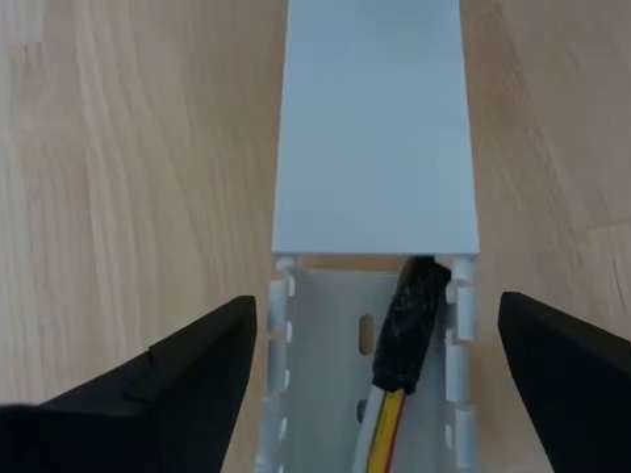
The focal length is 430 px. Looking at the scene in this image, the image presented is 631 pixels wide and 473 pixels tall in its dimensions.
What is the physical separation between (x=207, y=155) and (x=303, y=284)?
0.207 ft

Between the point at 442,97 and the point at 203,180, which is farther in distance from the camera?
the point at 203,180

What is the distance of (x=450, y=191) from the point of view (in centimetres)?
10.3

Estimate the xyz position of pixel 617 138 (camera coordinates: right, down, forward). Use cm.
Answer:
(11.1, -3.6, 15.0)

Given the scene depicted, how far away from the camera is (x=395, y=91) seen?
11.1 cm

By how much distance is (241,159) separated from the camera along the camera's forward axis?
16.5 centimetres

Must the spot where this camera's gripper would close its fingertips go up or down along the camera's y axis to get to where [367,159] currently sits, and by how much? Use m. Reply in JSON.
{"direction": "up", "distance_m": 0.040}

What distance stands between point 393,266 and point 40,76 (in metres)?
0.166

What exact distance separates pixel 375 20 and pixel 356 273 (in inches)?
3.16

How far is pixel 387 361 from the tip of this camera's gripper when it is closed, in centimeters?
2.4

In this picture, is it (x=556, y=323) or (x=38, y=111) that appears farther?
(x=38, y=111)

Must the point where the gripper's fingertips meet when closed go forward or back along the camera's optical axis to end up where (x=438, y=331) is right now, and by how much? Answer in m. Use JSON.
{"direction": "forward", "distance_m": 0.027}

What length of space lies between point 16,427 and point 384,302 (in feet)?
0.396

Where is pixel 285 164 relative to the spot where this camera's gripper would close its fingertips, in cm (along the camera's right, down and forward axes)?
(-2.3, -3.8, 0.0)

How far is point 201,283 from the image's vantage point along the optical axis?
0.157 metres

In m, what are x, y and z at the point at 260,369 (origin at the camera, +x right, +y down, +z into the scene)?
(-0.019, 0.046, 0.147)

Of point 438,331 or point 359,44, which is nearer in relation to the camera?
point 359,44

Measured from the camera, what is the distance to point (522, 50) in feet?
0.531

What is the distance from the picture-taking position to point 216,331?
0.082 m

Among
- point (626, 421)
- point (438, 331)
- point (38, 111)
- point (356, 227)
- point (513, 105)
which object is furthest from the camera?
point (38, 111)

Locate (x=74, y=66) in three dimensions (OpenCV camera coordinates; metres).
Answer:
(-0.101, -0.071, 0.183)

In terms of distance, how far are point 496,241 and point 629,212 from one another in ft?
0.159

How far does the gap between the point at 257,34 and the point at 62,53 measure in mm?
84

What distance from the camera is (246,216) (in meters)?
0.160

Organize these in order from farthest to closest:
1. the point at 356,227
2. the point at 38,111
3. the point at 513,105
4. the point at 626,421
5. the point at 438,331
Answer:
the point at 38,111 > the point at 513,105 > the point at 438,331 > the point at 356,227 > the point at 626,421

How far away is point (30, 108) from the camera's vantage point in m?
0.181

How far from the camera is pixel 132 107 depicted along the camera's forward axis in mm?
176
